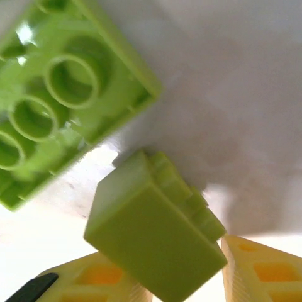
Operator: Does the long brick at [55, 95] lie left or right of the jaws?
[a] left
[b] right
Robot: [a]
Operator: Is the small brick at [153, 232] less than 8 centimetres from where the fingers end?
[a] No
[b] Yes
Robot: [b]
